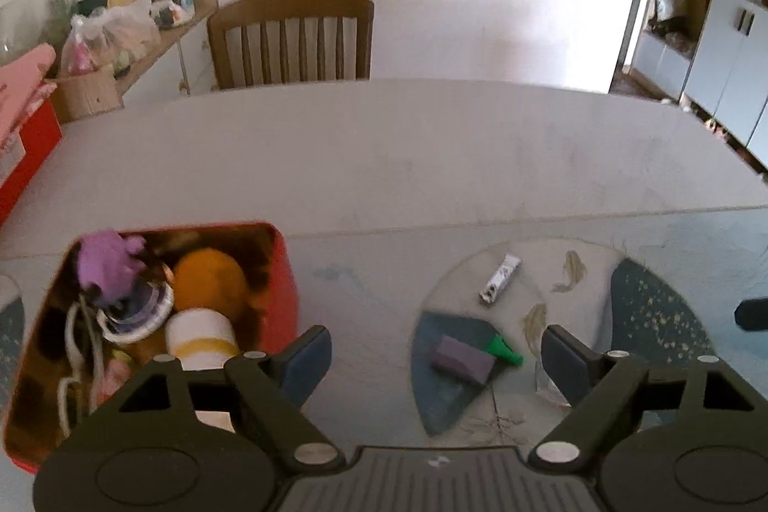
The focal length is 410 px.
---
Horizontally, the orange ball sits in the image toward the left.
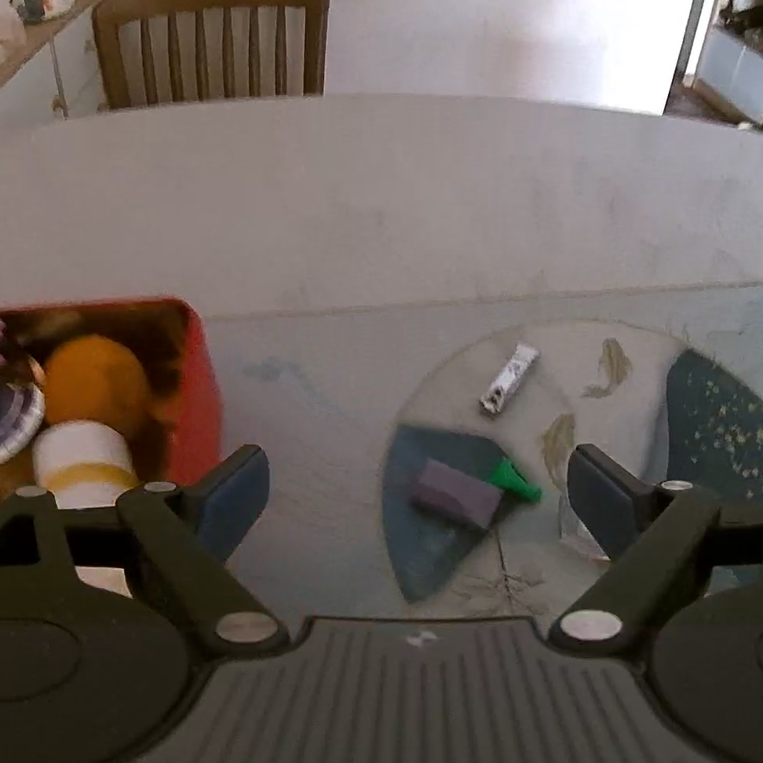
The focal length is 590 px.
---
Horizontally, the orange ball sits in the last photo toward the left.
